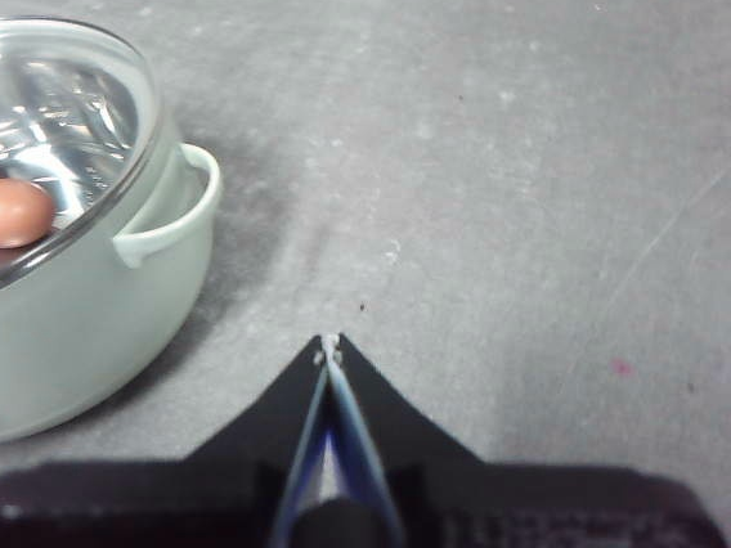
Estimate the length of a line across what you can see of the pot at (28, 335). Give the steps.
Actual size ≈ 24.3 cm
Edges: (64, 21), (64, 421)
Size in the image = 421 - 21 = 400 px
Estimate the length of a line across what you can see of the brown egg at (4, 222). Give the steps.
Actual size ≈ 4.1 cm
Edges: (4, 179), (4, 247)
Size in the image = 247 - 179 = 68 px
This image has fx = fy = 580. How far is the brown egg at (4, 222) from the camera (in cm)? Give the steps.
Distance from the camera = focal length * actual size / size in the image = 580 * 4.1 / 68 = 35.0 cm
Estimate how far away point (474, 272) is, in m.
0.394
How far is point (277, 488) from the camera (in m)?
0.069
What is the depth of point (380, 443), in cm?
8.4
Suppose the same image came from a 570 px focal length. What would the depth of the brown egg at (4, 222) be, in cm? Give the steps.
Distance from the camera = focal length * actual size / size in the image = 570 * 4.1 / 68 = 34.4 cm
